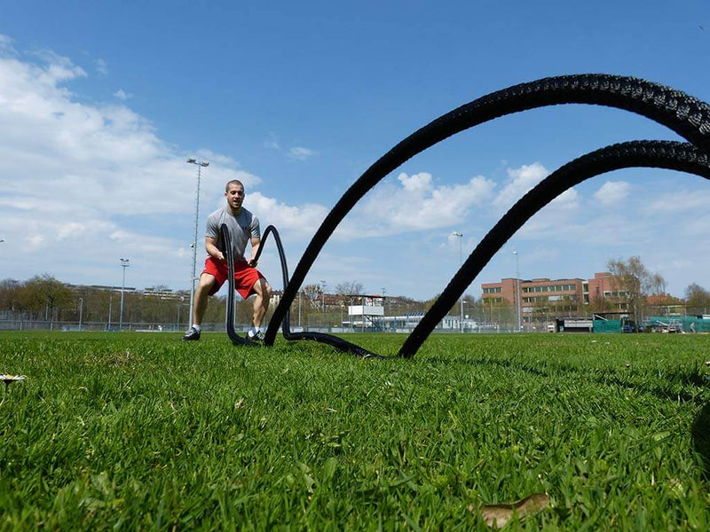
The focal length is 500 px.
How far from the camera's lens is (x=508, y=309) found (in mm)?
64250

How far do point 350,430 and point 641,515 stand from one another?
1.00 meters

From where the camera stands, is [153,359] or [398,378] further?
[153,359]

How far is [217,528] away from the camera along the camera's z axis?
1.07m

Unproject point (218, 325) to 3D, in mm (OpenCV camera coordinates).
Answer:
(-18328, 8060, 67750)

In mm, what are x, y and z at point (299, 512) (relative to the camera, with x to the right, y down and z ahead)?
(-127, 564, 1152)

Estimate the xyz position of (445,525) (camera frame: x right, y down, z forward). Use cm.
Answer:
(20, 56, 109)

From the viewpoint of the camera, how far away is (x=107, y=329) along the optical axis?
2557 inches

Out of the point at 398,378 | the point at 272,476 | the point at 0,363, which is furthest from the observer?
the point at 0,363

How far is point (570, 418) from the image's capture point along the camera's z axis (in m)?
2.02

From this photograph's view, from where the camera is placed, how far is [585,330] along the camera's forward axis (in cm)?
5931

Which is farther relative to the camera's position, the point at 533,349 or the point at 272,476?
the point at 533,349

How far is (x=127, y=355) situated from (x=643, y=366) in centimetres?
429

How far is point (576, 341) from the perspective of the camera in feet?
36.7

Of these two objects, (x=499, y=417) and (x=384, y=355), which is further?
(x=384, y=355)

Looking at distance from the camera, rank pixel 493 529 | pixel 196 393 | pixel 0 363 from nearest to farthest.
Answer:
1. pixel 493 529
2. pixel 196 393
3. pixel 0 363

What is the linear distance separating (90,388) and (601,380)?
2868 mm

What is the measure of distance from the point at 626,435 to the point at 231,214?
6904mm

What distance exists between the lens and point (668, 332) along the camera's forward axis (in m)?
50.7

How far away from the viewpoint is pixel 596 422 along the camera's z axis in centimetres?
194

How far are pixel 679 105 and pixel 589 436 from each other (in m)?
1.22

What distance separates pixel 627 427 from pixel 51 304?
8110 cm

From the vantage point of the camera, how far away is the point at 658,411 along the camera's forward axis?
6.89ft
